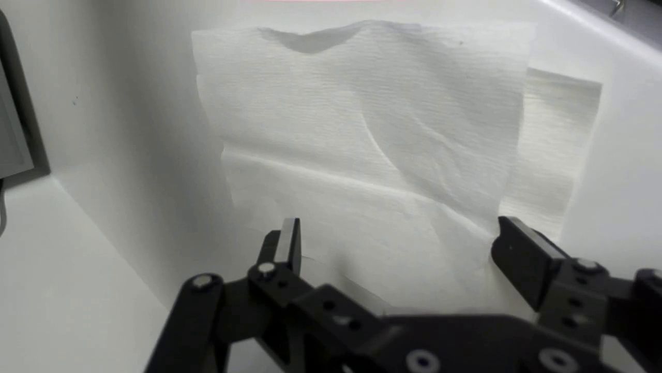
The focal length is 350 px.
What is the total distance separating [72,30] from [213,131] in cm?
22.3

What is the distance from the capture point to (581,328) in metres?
0.081

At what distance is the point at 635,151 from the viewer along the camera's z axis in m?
0.129

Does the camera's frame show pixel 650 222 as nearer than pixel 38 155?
Yes

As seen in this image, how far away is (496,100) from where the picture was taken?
143mm

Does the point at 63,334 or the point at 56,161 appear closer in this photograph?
the point at 63,334

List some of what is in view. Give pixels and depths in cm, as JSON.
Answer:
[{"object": "large wrinkled top napkin", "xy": [362, 104], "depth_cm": 18.7}]

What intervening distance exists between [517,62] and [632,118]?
0.142 feet

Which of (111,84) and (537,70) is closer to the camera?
(537,70)

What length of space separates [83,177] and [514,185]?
0.590 meters

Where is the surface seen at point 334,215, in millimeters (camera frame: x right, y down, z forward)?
(6, 20, 235)

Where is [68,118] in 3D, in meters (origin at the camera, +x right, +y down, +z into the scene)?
(-0.344, -0.089, 0.473)

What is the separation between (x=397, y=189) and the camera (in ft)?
0.644

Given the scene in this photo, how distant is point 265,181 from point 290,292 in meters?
0.171

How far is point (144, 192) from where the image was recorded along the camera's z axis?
16.55 inches

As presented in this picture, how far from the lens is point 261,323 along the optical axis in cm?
10.8

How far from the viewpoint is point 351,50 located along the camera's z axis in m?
0.176

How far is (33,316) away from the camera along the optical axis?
0.502 metres
